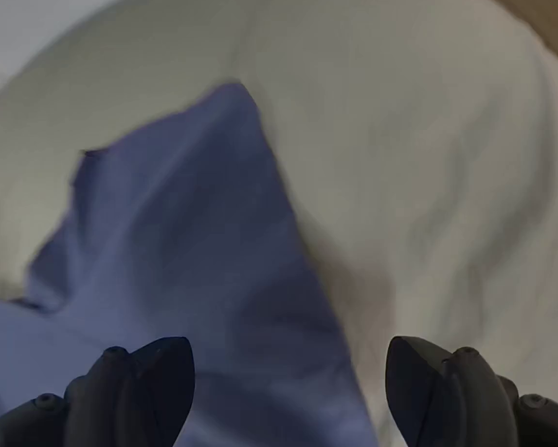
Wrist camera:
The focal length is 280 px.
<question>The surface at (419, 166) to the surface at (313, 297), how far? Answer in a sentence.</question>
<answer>Measured in 3D, the distance from the surface at (419, 166) to the surface at (313, 297) is 96 millimetres.</answer>
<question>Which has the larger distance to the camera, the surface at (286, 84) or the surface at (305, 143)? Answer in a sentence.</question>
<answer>Of the surface at (286, 84) and the surface at (305, 143), the one farther from the camera is the surface at (286, 84).</answer>
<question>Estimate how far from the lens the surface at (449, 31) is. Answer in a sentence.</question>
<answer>The z-distance from the camera to the surface at (449, 31) is 191 millimetres.</answer>
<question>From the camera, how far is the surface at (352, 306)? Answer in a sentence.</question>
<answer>From where the picture was taken, the surface at (352, 306) is about 125 millimetres away.</answer>
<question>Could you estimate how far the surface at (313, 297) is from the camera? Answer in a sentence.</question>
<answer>In camera coordinates, the surface at (313, 297) has a depth of 130 millimetres.</answer>
